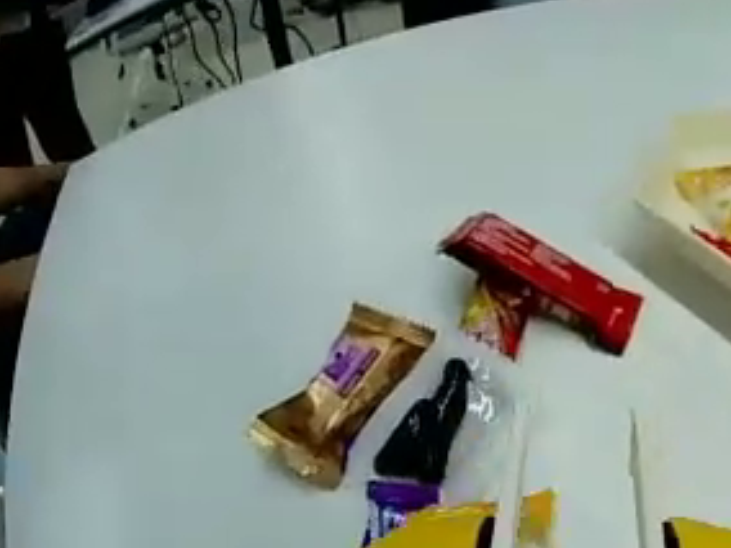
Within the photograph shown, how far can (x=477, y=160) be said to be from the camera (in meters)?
0.36

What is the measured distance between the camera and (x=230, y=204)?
0.40m

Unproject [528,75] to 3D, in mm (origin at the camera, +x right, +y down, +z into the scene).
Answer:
(141, -184, 461)

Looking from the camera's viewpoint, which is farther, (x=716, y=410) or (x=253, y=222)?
(x=253, y=222)

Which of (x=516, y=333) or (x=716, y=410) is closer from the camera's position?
(x=716, y=410)

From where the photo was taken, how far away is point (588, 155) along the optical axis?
33.6 cm

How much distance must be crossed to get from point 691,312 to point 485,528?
0.591ft

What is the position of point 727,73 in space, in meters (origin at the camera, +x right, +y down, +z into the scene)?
(0.327, -0.198, 0.406)

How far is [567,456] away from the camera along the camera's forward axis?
0.18m

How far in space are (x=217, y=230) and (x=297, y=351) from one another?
0.472 ft

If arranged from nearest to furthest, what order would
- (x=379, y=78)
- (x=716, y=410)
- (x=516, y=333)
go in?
(x=716, y=410)
(x=516, y=333)
(x=379, y=78)

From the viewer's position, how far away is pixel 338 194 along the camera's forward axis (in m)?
0.37

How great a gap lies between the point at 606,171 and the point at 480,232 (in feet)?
0.45

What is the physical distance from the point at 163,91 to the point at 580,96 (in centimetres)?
349.2

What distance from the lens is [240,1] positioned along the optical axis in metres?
3.92

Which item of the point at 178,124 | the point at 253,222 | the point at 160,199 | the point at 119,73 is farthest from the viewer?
the point at 119,73

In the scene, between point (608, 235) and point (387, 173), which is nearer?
point (608, 235)

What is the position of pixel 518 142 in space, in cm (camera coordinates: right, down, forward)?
(10.5, -9.4, 36.8)

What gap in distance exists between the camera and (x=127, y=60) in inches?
127.58

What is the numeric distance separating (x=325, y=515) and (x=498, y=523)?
0.12 meters

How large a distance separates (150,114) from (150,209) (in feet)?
10.34

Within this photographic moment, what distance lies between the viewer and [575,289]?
0.23 m

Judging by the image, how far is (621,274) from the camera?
0.25 metres
